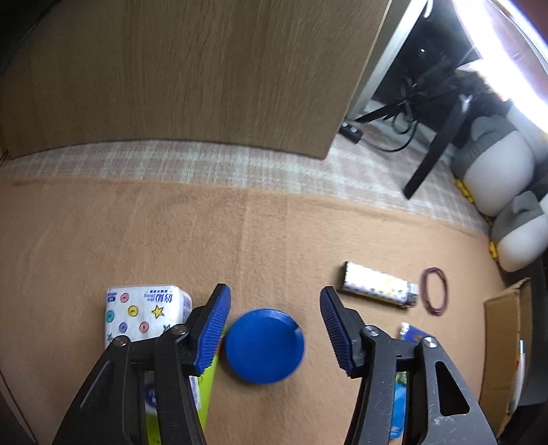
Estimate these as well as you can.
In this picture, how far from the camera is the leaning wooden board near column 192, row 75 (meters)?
around 0.132 meters
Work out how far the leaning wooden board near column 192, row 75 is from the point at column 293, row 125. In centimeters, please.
around 10.5 centimeters
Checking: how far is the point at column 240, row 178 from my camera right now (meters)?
around 0.181 meters
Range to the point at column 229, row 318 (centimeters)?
around 13.2 centimeters
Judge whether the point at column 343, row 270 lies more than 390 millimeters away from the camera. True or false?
false
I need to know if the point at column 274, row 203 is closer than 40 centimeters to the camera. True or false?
true
